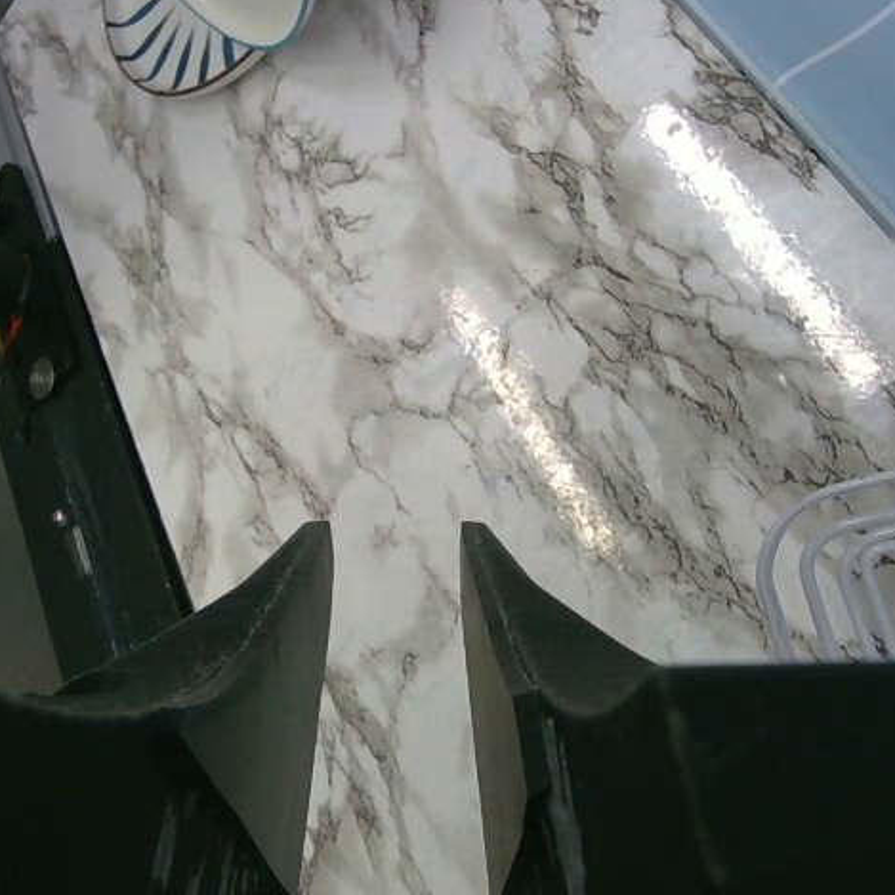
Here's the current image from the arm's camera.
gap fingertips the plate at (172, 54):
448 millimetres
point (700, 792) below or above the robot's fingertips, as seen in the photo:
below
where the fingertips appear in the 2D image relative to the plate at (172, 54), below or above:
below
